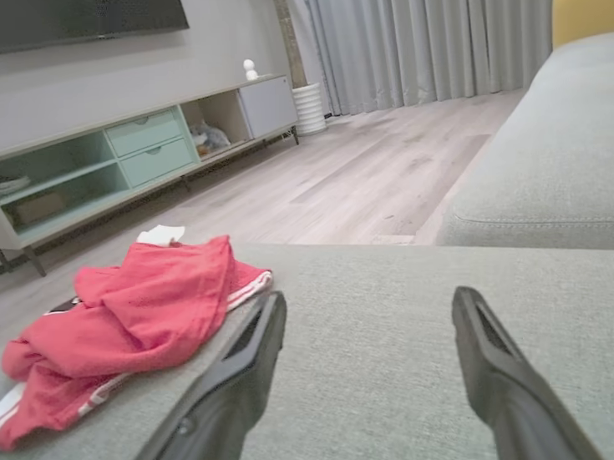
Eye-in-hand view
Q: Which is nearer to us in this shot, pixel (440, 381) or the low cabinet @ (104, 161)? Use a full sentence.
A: Between the low cabinet @ (104, 161) and pixel (440, 381), the nearer to the camera turns out to be pixel (440, 381).
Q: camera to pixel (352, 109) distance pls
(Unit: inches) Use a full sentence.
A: From where the picture was taken, pixel (352, 109) is about 161.2 in away.
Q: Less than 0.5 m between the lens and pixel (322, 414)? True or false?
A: true
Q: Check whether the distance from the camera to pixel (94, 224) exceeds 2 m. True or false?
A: true
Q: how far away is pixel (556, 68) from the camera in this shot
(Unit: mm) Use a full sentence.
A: From the viewpoint of this photo, pixel (556, 68) is 1385 mm away.
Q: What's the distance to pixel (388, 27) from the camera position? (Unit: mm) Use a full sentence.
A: The distance between the lens and pixel (388, 27) is 3600 mm.
